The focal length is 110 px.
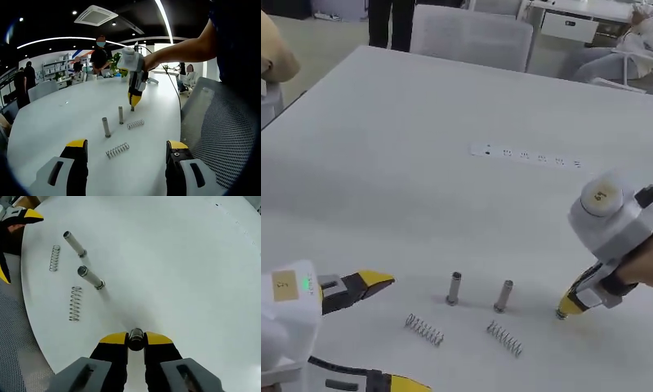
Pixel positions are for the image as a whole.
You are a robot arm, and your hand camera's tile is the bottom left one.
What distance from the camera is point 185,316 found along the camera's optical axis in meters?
0.147

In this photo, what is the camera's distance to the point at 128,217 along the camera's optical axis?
0.616 ft

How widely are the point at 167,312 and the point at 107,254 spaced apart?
0.130 meters

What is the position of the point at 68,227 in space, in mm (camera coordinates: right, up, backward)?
(-142, 146, -196)

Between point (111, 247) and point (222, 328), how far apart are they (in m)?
0.235

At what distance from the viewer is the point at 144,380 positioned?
132mm

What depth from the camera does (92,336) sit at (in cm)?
15.1

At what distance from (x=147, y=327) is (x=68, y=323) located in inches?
4.81

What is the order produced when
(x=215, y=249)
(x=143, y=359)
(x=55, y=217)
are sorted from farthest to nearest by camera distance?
(x=55, y=217)
(x=215, y=249)
(x=143, y=359)

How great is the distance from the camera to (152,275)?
16.2cm

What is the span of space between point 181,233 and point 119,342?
20.4cm

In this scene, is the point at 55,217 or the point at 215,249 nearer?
the point at 215,249

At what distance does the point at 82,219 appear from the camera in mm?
197

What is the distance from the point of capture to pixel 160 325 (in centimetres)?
14.8

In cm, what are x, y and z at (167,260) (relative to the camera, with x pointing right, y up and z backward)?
(5.9, 5.2, -16.5)

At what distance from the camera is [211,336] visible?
5.40 inches

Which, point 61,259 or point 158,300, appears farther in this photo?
point 61,259
